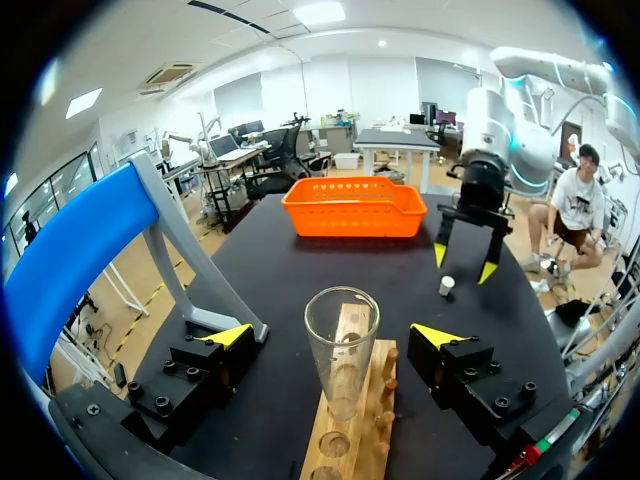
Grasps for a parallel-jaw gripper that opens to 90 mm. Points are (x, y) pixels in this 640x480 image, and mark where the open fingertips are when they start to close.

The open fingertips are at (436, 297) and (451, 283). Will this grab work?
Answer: Yes

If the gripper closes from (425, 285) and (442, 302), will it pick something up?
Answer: No

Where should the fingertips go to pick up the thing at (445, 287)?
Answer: [[433, 285], [456, 295]]

